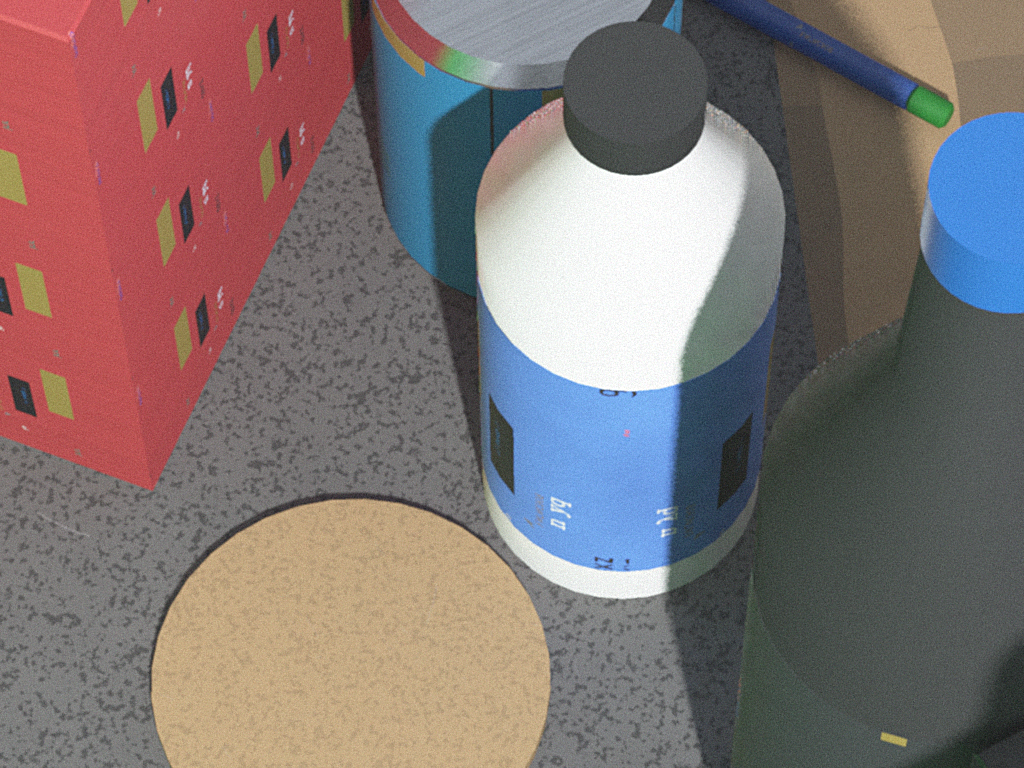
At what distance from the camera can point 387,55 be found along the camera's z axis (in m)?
0.957

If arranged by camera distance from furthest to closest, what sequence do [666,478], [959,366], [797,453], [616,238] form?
[666,478]
[616,238]
[797,453]
[959,366]

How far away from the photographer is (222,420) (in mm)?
1015

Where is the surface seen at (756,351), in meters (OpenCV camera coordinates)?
(0.055, -0.007, 0.913)

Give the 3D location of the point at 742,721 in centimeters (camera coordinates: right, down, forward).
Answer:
(5.0, 7.3, 88.0)

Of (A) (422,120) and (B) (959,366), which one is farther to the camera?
(A) (422,120)

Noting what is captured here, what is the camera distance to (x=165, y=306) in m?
0.960

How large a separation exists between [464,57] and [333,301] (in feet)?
0.377

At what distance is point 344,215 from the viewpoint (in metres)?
1.042

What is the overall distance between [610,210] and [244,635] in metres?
0.176

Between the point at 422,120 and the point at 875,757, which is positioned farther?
the point at 422,120

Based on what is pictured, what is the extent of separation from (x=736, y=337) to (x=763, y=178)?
3.5cm

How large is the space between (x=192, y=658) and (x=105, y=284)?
0.361ft

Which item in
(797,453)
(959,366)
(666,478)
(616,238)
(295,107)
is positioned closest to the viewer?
(959,366)

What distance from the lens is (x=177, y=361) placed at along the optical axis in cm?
98.7

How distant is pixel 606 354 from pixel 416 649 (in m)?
0.128

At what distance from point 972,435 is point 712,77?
333 mm

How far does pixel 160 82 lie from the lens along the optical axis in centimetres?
89.6

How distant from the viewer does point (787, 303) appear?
40.53 inches

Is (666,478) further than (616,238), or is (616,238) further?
(666,478)

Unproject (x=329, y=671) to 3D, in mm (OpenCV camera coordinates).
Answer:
(-44, 69, 978)

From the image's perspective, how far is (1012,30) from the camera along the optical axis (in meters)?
1.067

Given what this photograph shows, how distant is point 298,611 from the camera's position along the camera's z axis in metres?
0.986
